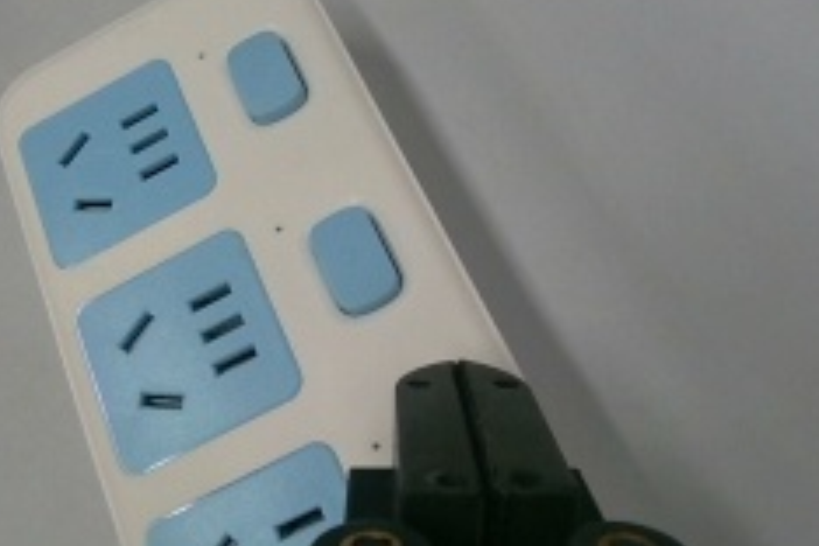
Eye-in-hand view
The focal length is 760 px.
Input: Give me the width of the blue switch button at (260, 64), please.
Output: 1.1 cm.
